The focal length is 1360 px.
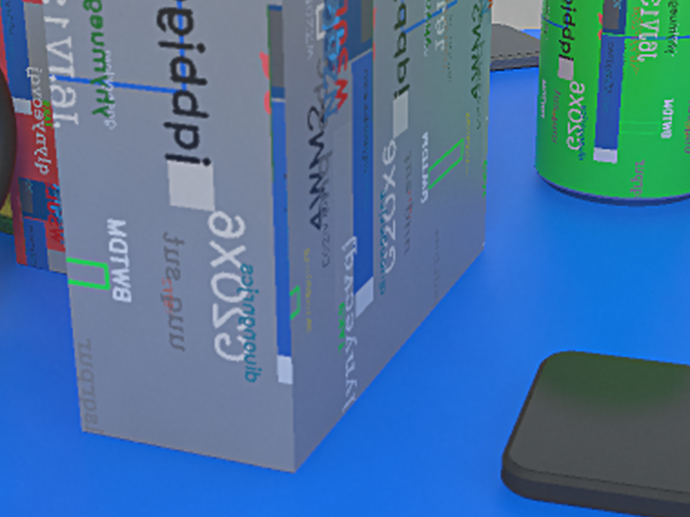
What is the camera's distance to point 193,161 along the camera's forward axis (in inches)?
12.78

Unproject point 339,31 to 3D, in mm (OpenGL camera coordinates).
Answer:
(-1, 56, -333)

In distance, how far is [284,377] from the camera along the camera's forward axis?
33.7 cm

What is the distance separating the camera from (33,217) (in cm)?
46.6

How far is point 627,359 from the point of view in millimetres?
385

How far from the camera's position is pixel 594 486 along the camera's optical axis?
1.068 feet

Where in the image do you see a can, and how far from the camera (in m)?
(632, 48), 0.499 m

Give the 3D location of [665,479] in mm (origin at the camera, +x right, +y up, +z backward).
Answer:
(78, -54, -326)

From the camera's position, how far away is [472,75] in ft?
1.45

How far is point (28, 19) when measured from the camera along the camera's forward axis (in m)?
0.44

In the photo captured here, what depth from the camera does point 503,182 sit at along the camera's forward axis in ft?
1.81
